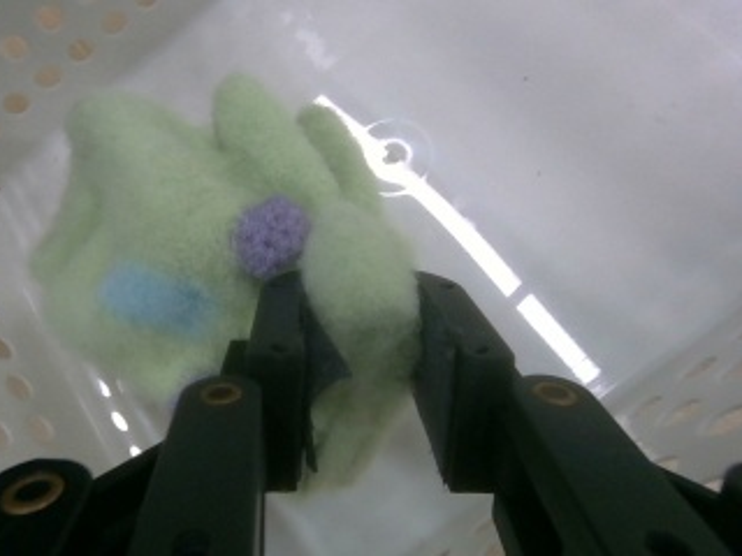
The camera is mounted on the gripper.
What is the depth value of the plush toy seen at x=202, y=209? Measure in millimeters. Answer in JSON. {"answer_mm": 89}
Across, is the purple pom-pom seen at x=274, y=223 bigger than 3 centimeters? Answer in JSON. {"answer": false}
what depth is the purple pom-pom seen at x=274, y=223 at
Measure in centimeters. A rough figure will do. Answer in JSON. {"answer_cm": 9}
